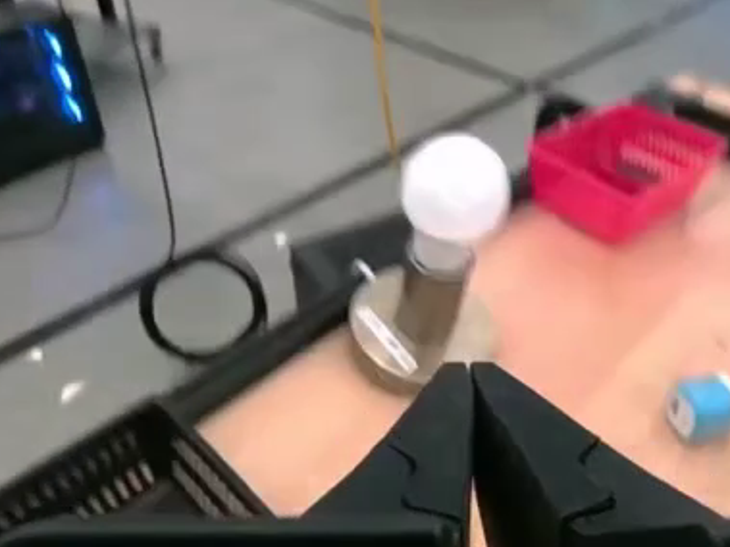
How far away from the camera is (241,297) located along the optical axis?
1.69 meters

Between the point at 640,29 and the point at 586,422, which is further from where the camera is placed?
the point at 640,29

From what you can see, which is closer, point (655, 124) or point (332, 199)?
point (655, 124)

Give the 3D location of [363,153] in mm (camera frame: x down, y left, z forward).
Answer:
(-447, 4, 2326)

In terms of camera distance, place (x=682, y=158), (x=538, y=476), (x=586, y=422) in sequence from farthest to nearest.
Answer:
(x=682, y=158) → (x=586, y=422) → (x=538, y=476)

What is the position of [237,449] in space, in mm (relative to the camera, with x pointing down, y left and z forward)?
(100, 72, 359)

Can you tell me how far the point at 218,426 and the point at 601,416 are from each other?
23.1 centimetres

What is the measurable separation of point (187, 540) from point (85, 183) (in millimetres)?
2328

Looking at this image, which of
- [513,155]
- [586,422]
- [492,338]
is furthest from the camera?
[513,155]

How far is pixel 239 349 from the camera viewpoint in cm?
39.5

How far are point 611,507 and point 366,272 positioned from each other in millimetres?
386

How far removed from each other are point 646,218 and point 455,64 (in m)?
2.66

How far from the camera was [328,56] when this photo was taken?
3.01m

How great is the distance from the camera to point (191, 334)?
1594mm

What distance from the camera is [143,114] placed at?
253.4 centimetres

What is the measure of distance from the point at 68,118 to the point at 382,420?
2.20m

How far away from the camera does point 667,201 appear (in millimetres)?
508

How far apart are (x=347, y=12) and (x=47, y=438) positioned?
2836mm

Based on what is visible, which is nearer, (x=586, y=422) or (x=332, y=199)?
(x=586, y=422)

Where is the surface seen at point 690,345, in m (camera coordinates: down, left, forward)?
(0.050, -0.226, 0.416)

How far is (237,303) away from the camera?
1669 mm

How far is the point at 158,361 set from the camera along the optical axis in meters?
1.56

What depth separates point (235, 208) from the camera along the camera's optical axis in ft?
6.74
